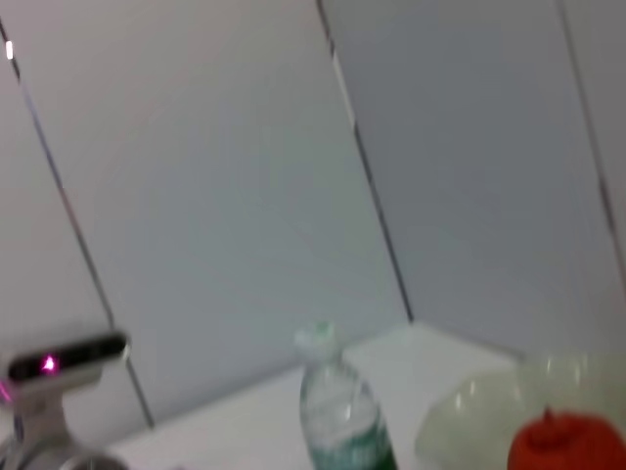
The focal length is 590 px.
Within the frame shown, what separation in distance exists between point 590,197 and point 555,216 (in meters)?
0.05

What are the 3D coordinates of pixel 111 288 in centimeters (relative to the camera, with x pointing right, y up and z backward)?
(-26.9, -6.7, -76.9)

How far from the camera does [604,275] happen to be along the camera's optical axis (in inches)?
21.04

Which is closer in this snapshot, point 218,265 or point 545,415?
point 545,415

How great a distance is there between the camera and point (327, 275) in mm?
857

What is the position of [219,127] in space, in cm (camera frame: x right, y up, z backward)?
(-13.3, 14.4, -78.7)

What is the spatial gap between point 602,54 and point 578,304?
238mm

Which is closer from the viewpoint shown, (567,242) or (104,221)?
(567,242)

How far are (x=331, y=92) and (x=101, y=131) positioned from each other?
309mm

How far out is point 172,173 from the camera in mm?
775

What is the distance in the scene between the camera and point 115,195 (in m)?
0.76

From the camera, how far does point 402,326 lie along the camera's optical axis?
870 mm

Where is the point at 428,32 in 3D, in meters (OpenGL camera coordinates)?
(0.117, 0.218, -0.639)

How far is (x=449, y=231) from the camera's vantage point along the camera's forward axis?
0.74 meters

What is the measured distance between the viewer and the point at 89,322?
2.504ft

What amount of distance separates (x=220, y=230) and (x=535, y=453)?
505 mm

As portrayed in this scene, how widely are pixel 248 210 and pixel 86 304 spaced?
0.787 ft

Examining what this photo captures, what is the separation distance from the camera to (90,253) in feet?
2.48

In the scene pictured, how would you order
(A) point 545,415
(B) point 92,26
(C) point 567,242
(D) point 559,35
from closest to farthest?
(A) point 545,415
(D) point 559,35
(C) point 567,242
(B) point 92,26

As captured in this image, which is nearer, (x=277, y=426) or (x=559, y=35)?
(x=559, y=35)

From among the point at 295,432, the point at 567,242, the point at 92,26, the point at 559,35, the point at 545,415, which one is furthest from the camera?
the point at 92,26

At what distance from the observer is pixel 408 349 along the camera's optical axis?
0.78m

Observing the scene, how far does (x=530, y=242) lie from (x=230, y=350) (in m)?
0.43
